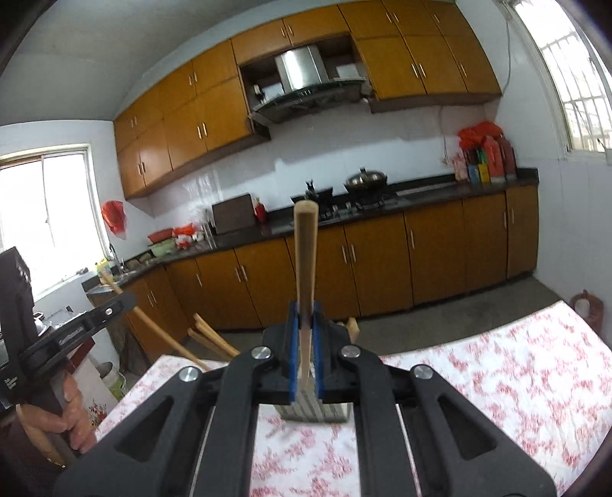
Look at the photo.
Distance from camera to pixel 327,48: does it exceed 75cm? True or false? True.
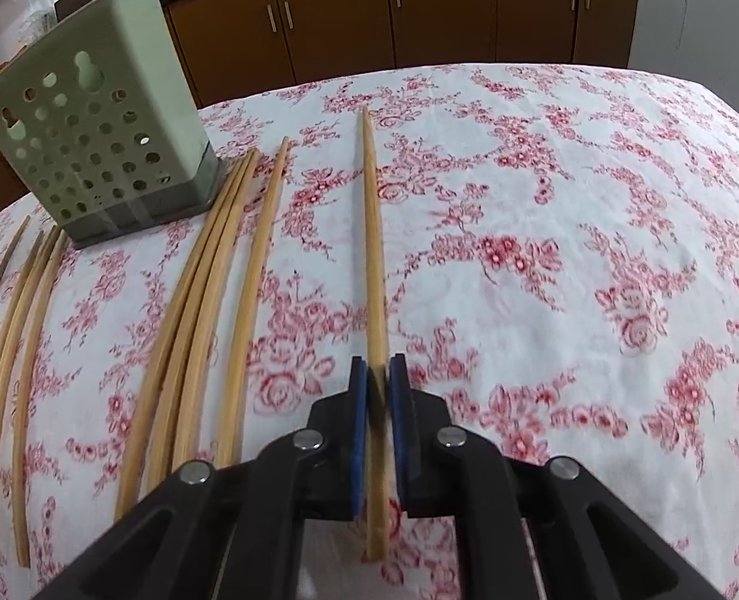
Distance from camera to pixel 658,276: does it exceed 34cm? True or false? False.
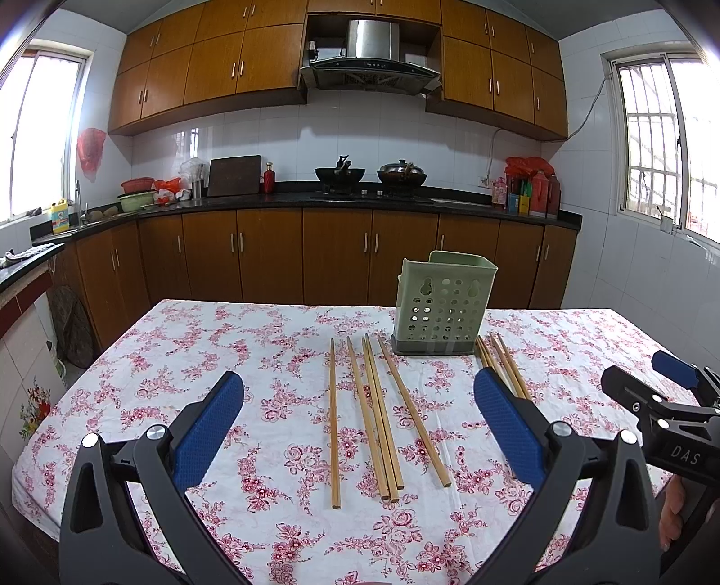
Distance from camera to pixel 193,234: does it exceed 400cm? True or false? False.
